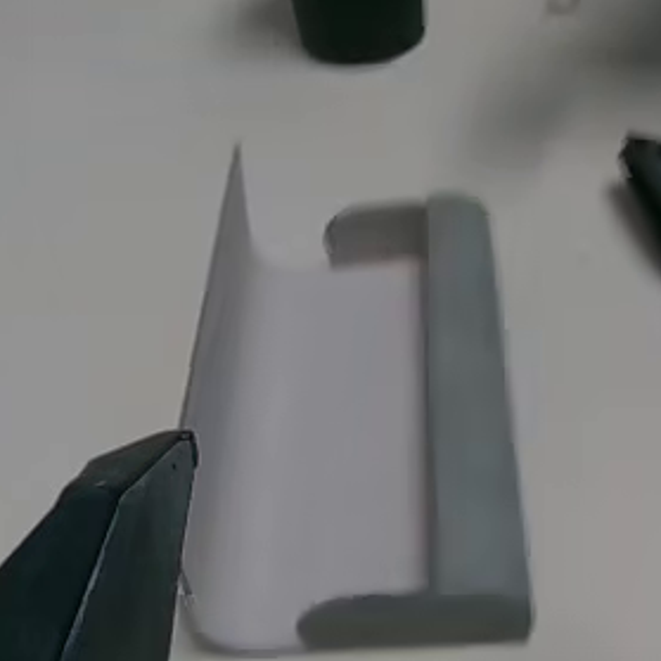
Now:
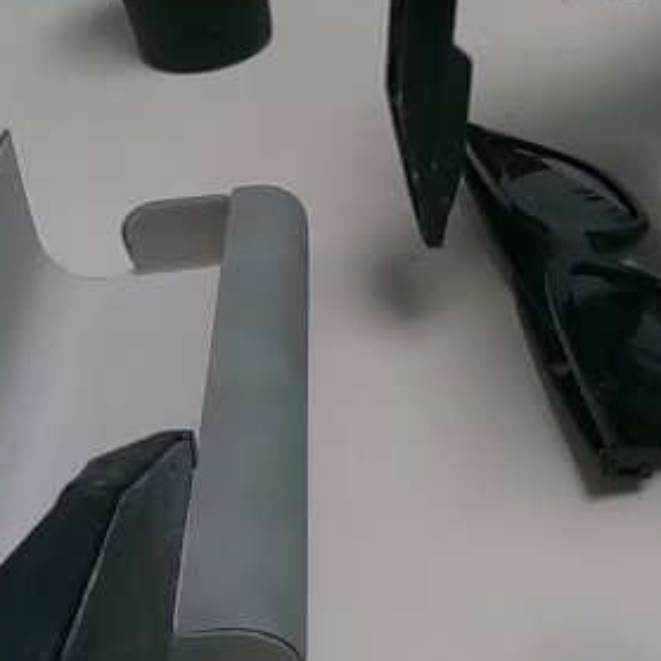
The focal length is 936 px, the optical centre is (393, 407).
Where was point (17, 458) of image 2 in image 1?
[252, 433]
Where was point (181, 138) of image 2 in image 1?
[354, 134]
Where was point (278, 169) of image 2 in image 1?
[452, 169]
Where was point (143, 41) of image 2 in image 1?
[307, 35]
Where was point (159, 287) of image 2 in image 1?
[357, 282]
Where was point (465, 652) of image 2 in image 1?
out of view
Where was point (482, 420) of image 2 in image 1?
[660, 411]
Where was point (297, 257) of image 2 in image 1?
[491, 260]
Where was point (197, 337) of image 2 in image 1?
[397, 328]
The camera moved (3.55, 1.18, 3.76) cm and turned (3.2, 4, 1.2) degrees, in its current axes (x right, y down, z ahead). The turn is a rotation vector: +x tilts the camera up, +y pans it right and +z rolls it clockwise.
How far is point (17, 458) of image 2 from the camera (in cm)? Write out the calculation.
In image 1: (252, 433)
Lens distortion: small
With the camera's turn undone = (252, 433) rotated by (-3.2, -4, -1.2) degrees = (185, 490)
Parallax in x = 185 − 17 = 168 px
Pixels from centre = 185 − 393 = -208 px
Depth = (focal length × move right − pixels from centre × move ahead) / parallax = (936 × 3.55 − (-208) × 3.76) / 168 = (3322.8 − (-782.08)) / 168 = 4104.88 / 168 = 24.4 cm
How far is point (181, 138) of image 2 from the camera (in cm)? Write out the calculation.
In image 1: (354, 134)
Lens distortion: small
With the camera's turn undone = (354, 134) rotated by (-3.2, -4, -1.2) degrees = (284, 190)
Parallax in x = 284 − 181 = 103 px
Pixels from centre = 284 − 393 = -109 px
Depth = (focal length × move right − pixels from centre × move ahead) / parallax = (936 × 3.55 − (-109) × 3.76) / 103 = (3322.8 − (-409.84)) / 103 = 3732.64 / 103 = 36.2 cm
